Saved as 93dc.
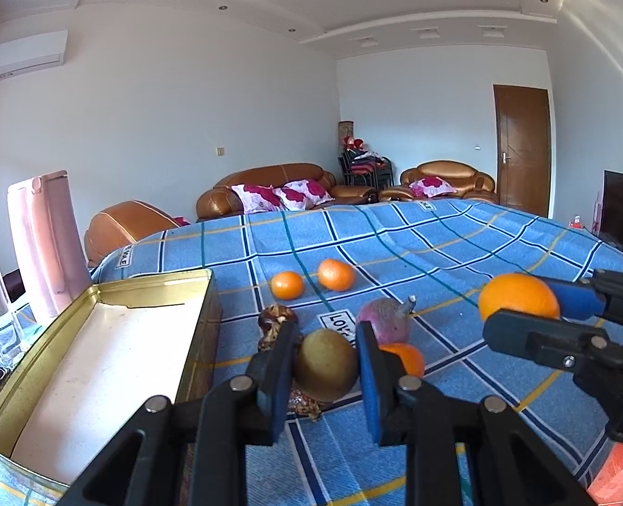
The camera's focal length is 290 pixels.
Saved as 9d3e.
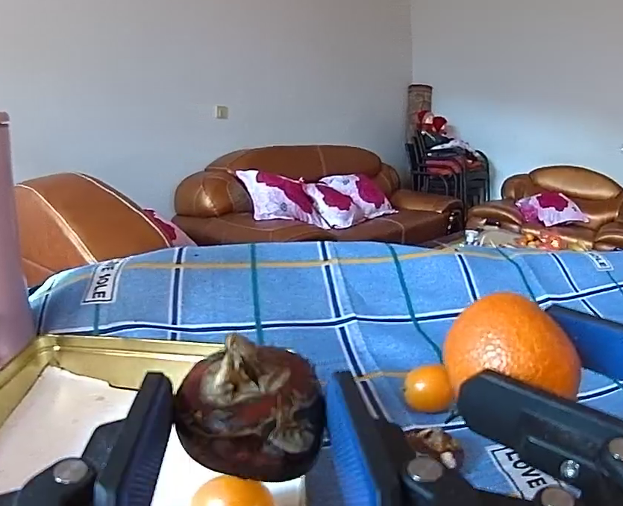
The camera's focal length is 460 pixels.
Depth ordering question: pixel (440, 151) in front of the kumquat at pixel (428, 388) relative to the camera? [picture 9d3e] nope
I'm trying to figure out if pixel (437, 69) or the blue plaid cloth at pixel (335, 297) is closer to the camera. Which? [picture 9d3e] the blue plaid cloth at pixel (335, 297)
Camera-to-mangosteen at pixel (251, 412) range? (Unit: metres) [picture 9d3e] around 0.11 metres
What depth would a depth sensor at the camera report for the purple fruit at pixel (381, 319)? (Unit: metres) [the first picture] around 0.22 metres
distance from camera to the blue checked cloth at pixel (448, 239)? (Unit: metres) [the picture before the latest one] around 0.49 metres
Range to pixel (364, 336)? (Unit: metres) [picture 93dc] around 0.10 metres
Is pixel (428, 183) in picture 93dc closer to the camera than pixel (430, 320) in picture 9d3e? nope
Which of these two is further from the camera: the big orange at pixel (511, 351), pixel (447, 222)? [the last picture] pixel (447, 222)
